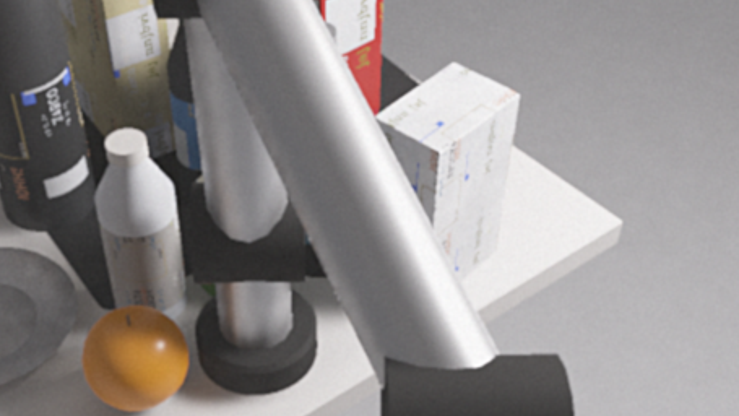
closest between the point at (211, 199) and the point at (369, 57) = The point at (211, 199).
greater camera distance (the point at (695, 340), the bottle at pixel (140, 228)) = The point at (695, 340).
the point at (163, 153) depth value = 1075 millimetres.
the point at (533, 199) distance to camera = 1040 millimetres.
far object the point at (246, 275) vs the point at (70, 82) = The point at (70, 82).
Distance (the point at (211, 199), the bottle at pixel (140, 228)) = 112 millimetres.
range the point at (70, 82) to the point at (369, 57) = 267 millimetres.
